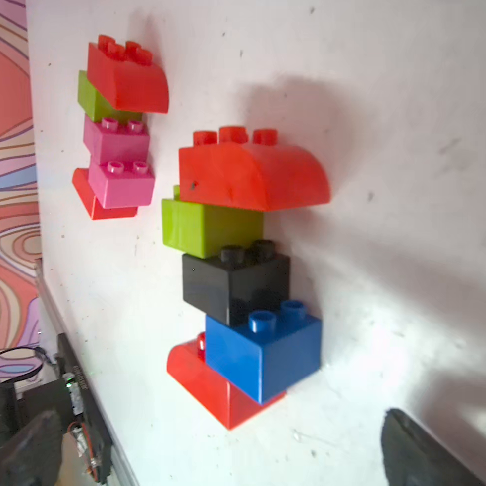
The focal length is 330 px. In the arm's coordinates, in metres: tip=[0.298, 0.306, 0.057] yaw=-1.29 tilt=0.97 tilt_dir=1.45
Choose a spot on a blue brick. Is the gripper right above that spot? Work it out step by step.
Blue brick: at (264, 354)
Going straight down, the gripper lands at: (335, 372)
Error right in the image: about -0.007 m
Error up in the image: about 0.011 m
Image right, in the arm's axes = (cos(yaw), sin(yaw)) = (cos(-1.29), sin(-1.29)) = (0.277, -0.961)
Image up, in the arm's axes = (-sin(yaw), cos(yaw)) = (0.961, 0.277)
Move = error right * image right + error up * image up = -0.007 * (0.277, -0.961) + 0.011 * (0.961, 0.277) = (0.009, 0.010) m
Goal = tip + move = (0.298, 0.306) + (0.009, 0.010) = (0.307, 0.316) m
Distance to move = sqrt(0.009^2 + 0.010^2) = 0.013 m
Lined up (within 0.02 m)? 0.013 < 0.02, so yes
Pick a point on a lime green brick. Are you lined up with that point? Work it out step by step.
Lime green brick: at (201, 228)
Going straight down, the gripper lands at: (335, 372)
Error right in the image: about -0.039 m
Error up in the image: about 0.049 m
Image right, in the arm's axes = (cos(yaw), sin(yaw)) = (cos(-1.29), sin(-1.29)) = (0.277, -0.961)
Image up, in the arm's axes = (-sin(yaw), cos(yaw)) = (0.961, 0.277)
Move = error right * image right + error up * image up = -0.039 * (0.277, -0.961) + 0.049 * (0.961, 0.277) = (0.036, 0.051) m
Goal = tip + move = (0.298, 0.306) + (0.036, 0.051) = (0.334, 0.357) m
Distance to move = sqrt(0.036^2 + 0.051^2) = 0.062 m
Lined up (within 0.02 m)? 0.062 >= 0.02, so no
